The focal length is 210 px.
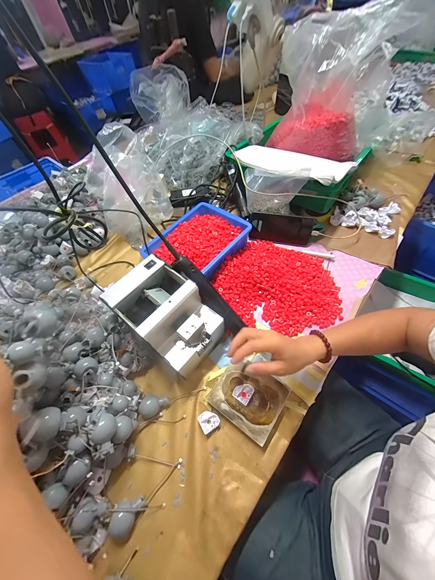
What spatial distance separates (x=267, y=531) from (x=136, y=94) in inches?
64.14

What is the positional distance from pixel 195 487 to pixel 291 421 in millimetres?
189

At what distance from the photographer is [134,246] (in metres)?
0.64

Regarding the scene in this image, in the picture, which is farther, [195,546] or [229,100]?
[229,100]

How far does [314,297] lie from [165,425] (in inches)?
15.82

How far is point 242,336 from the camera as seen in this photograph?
0.33 meters

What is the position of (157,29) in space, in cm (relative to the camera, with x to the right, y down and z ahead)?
(-28.9, -124.2, 102.3)

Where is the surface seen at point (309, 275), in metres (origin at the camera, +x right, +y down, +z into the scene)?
(0.222, -0.036, 0.515)

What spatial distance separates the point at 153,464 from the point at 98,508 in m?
0.08

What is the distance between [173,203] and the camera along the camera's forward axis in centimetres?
65.6

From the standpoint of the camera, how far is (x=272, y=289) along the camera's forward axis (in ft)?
1.64

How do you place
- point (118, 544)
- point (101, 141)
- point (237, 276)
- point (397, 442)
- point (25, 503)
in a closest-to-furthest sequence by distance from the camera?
point (25, 503) < point (397, 442) < point (118, 544) < point (237, 276) < point (101, 141)

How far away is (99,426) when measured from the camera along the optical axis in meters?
0.30

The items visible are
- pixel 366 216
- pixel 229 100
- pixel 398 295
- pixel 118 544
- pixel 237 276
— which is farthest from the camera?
pixel 229 100

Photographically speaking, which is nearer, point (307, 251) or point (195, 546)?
point (195, 546)

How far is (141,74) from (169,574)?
5.318ft

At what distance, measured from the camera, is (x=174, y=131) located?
37.75 inches

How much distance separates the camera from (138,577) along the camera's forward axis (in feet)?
0.95

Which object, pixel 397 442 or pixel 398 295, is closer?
pixel 397 442

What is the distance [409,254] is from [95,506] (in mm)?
1338

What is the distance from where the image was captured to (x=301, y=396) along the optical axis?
1.299 ft

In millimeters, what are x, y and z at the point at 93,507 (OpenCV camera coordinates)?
(-172, 304, 299)

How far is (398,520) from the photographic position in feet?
0.64
